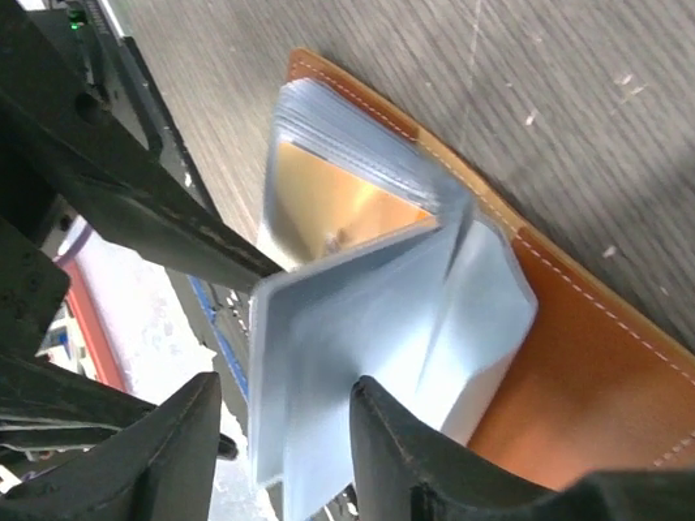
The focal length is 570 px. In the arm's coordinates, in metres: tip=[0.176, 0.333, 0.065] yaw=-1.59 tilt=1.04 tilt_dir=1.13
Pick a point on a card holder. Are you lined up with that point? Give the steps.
Card holder: at (609, 401)
Going straight down, the gripper lands at: (436, 326)
Gap right in the image ≈ 0.057 m
Gap up in the image ≈ 0.008 m (measured parallel to the ground, though from here the point appears below the landing spot)
Image right, in the arm's axes = (cos(yaw), sin(yaw)) = (cos(-1.59), sin(-1.59)) = (-0.019, -1.000)
Image up, in the arm's axes = (-sin(yaw), cos(yaw)) = (1.000, -0.019)
Move = gap right × image right + gap up × image up = 0.057 × (-0.019, -1.000) + 0.008 × (1.000, -0.019) = (0.007, -0.057) m
Goal = tip + move = (0.176, 0.333) + (0.007, -0.057) = (0.183, 0.276) m
Distance to move = √(0.007² + (-0.057)²) = 0.057 m
Lined up (within 0.02 m)? 0.057 ≥ 0.02, so no
